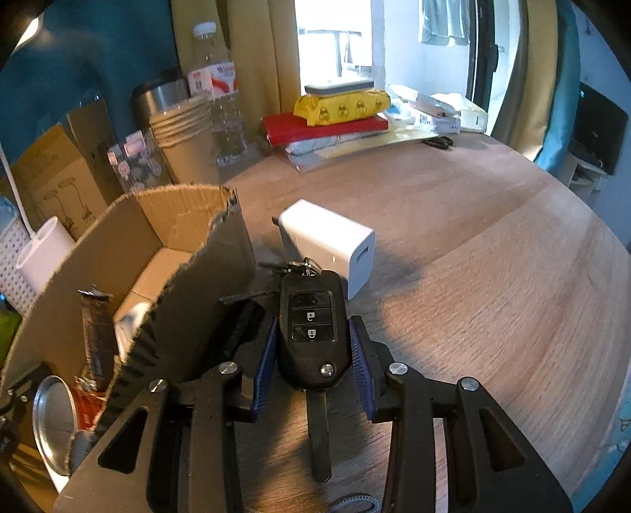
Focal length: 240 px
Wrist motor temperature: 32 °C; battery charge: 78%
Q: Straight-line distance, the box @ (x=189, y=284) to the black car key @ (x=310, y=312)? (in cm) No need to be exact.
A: 6
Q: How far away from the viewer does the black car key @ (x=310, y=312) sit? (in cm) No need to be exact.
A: 12
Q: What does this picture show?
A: A gripper is at a round wooden table with a car key between its fingers, near a white charger, an open cardboard box and assorted household items.
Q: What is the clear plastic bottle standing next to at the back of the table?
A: The clear plastic bottle is next to a stack of paper cups.
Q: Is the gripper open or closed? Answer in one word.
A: Open
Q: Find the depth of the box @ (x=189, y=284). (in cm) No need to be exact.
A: 10
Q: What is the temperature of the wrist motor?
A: The wrist motor temperature is 32 °C.
